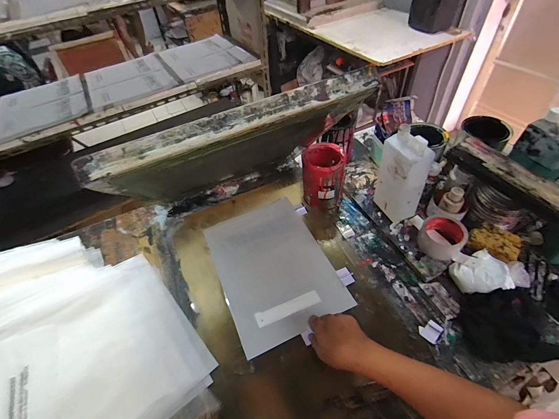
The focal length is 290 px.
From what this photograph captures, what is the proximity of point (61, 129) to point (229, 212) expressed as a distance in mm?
820

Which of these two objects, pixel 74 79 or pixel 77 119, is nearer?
pixel 77 119

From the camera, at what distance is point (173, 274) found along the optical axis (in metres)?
0.692

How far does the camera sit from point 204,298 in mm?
648

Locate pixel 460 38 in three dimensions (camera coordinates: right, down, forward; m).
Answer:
(1.105, -1.042, 1.750)

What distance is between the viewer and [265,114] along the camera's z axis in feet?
1.199

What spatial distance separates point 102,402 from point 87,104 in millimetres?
1179

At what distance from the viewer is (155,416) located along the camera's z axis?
0.502 metres

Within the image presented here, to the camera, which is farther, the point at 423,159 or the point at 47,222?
the point at 47,222

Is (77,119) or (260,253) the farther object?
(77,119)

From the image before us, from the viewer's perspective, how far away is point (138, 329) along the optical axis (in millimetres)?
602

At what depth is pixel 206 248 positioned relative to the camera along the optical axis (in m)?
0.735

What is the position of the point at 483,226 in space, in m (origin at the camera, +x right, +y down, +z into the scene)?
(0.465, 0.038, 0.653)

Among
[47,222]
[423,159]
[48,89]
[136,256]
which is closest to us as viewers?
[423,159]

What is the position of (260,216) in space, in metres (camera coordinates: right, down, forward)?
(-0.051, 0.020, 0.765)

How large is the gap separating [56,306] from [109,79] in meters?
1.216

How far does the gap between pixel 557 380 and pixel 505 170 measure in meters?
0.456

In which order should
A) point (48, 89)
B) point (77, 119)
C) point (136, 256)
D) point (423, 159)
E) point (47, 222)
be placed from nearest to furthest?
1. point (423, 159)
2. point (136, 256)
3. point (77, 119)
4. point (48, 89)
5. point (47, 222)

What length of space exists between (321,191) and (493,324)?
0.446 meters

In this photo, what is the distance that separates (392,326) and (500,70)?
216.0 centimetres

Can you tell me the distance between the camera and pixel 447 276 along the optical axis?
0.633m

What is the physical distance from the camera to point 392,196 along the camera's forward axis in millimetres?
673

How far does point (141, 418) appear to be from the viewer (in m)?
0.499
